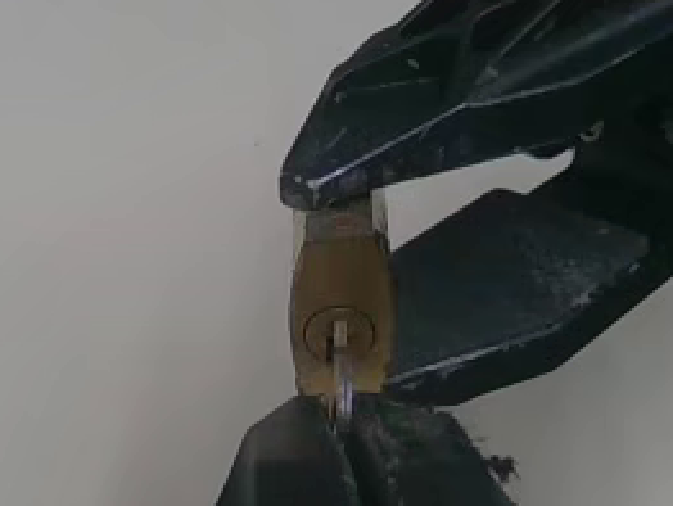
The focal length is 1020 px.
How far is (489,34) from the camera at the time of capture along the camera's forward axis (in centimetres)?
10.9

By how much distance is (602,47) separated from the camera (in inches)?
4.47

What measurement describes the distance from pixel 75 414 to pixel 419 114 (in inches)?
7.12

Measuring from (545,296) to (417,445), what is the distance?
0.051m

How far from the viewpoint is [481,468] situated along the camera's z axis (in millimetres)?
77

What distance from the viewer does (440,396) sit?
117 millimetres

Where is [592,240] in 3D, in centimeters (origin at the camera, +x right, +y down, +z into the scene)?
(3.3, -0.2, 13.7)

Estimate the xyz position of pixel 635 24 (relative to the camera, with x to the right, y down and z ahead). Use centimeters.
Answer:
(3.3, -2.5, 11.8)

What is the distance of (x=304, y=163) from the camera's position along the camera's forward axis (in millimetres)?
102

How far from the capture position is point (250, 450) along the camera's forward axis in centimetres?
8.2

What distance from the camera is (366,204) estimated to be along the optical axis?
0.337 ft

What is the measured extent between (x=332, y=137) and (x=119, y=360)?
0.604 ft

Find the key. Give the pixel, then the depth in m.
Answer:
[337, 399], 0.094 m

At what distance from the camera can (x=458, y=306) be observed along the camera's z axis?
0.406 ft
